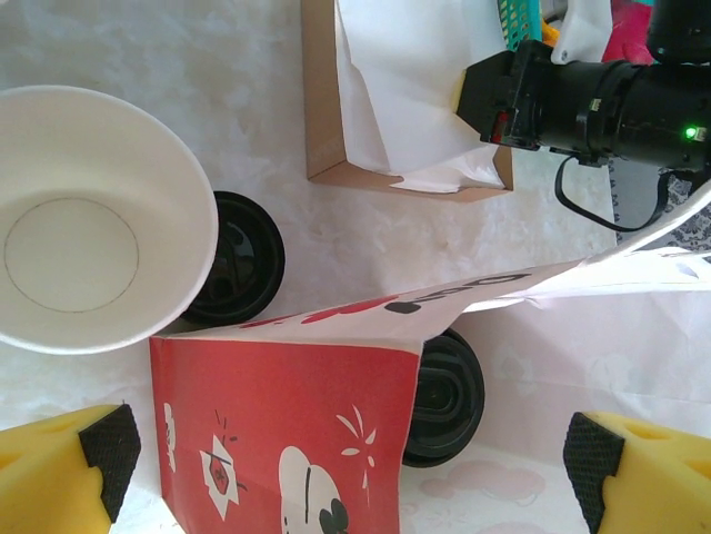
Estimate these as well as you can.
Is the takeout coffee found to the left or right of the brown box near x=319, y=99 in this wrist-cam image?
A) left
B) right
B
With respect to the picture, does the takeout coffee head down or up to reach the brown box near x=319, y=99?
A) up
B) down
A
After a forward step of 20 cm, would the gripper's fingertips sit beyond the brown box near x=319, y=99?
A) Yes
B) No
B
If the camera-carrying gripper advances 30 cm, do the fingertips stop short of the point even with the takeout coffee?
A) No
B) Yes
A
